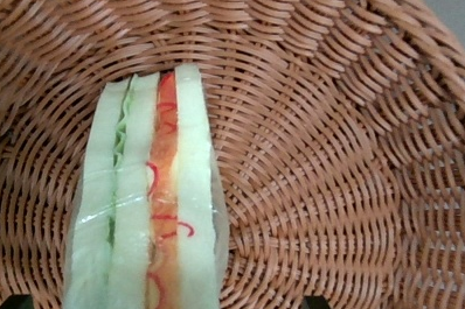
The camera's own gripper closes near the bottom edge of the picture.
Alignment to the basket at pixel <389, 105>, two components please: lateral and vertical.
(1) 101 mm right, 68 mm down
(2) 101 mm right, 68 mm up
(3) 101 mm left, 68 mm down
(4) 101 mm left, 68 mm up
(2) 101 mm right, 68 mm up
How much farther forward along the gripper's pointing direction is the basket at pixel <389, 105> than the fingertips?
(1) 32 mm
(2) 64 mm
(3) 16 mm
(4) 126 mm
(2) 64 mm
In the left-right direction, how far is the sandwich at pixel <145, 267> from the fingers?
7 mm left
